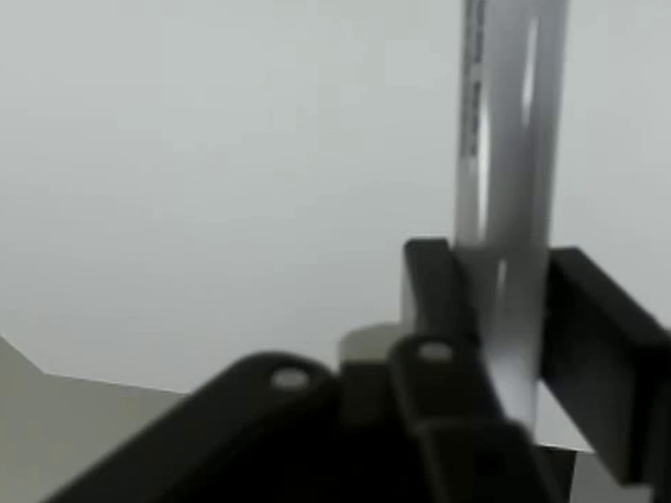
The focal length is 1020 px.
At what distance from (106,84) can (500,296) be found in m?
0.318

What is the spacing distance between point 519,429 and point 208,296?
51.0cm

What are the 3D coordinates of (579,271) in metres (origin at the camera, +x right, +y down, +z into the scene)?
(0.037, 0.003, 0.155)

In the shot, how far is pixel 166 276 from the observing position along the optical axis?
0.599m

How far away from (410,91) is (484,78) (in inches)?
9.70

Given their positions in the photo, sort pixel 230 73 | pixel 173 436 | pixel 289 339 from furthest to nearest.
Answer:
pixel 289 339 → pixel 230 73 → pixel 173 436

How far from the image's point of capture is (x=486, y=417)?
10.9cm

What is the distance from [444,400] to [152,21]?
0.310 m

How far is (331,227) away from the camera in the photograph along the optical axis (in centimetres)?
49.7

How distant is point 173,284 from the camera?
60.5cm

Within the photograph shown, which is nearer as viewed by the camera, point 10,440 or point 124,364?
point 124,364

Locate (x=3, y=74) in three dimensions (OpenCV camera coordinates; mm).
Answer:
(-150, -80, 457)

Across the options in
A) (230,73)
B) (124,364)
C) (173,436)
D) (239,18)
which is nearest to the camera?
(173,436)

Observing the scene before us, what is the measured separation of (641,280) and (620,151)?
9.7cm

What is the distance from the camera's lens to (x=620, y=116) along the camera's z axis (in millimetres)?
372

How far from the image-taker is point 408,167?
0.436m

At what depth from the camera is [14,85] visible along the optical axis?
463 mm

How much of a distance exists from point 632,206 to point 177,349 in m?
0.363

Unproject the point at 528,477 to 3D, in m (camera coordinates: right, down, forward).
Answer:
(0.018, 0.021, 0.098)

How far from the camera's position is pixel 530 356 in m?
0.163

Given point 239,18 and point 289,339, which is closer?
point 239,18

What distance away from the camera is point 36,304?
0.689 meters

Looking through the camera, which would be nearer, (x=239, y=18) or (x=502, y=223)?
(x=502, y=223)
